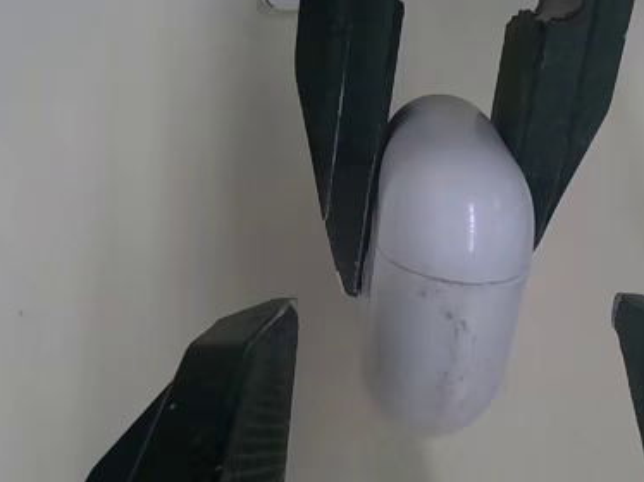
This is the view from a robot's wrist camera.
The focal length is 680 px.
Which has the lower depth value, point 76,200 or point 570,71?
Point 570,71.
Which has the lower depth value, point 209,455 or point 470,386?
Point 209,455.
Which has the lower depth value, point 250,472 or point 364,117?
Point 250,472.
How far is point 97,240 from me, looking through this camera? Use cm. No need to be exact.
22 cm.
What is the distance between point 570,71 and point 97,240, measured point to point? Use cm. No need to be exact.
17 cm.
